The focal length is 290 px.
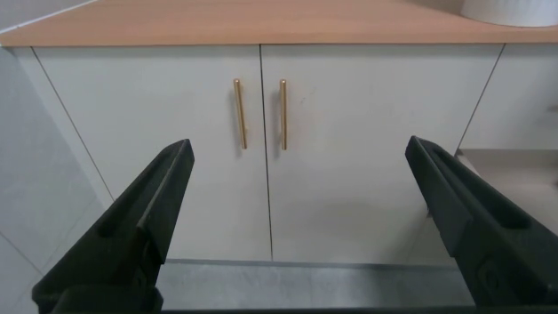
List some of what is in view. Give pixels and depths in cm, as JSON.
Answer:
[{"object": "cupboard doors", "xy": [262, 174], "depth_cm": 66.5}]

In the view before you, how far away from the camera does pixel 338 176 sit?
0.661 meters

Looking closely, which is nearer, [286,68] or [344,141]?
[286,68]

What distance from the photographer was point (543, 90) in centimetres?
51.5

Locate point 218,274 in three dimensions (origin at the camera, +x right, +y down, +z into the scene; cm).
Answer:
(-20.3, 39.2, 96.3)

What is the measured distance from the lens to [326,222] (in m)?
0.766

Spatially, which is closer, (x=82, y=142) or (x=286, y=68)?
(x=286, y=68)

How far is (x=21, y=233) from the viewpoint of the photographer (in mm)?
544

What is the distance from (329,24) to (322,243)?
0.575 meters

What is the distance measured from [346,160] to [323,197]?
0.123 meters

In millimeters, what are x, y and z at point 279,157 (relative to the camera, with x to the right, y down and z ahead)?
(1, 1, 630)

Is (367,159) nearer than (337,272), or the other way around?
(367,159)

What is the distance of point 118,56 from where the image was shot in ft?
1.649

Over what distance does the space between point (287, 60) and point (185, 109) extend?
22.0 centimetres

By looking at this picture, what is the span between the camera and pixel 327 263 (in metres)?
0.980

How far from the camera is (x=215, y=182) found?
68.6 cm

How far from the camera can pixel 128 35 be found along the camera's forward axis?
1.554 feet

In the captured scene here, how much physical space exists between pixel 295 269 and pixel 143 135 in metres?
0.651
